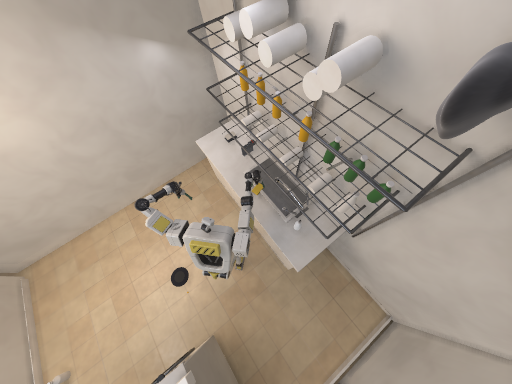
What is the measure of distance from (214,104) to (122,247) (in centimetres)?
267.2

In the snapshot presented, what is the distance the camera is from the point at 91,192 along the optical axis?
264.7 centimetres

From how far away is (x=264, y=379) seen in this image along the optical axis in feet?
7.060

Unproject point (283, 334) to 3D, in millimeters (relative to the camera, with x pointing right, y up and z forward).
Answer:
(345, -1790, 2322)

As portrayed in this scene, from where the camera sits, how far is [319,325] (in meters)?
2.338

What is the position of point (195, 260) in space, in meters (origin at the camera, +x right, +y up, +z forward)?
(-0.549, -0.622, 1.678)

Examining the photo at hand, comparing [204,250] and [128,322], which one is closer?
[204,250]

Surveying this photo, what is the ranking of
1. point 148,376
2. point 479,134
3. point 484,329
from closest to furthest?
point 479,134 → point 484,329 → point 148,376

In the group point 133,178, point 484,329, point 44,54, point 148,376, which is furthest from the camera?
point 133,178

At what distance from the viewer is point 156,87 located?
2187mm

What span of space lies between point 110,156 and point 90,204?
3.047 ft

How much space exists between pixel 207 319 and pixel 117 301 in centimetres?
132.7

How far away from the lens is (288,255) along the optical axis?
5.983 ft

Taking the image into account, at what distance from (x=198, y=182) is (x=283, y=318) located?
8.146 ft

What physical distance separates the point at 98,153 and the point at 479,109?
3.160m

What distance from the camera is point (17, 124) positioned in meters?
1.709

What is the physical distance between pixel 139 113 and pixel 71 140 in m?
0.764

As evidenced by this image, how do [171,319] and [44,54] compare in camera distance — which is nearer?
[44,54]

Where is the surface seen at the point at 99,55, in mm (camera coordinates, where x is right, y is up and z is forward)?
(-1448, 1263, 1710)

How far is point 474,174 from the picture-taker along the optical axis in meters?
0.753

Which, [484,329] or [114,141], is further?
[114,141]

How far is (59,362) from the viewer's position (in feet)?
7.693

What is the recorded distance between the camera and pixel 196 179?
11.108ft
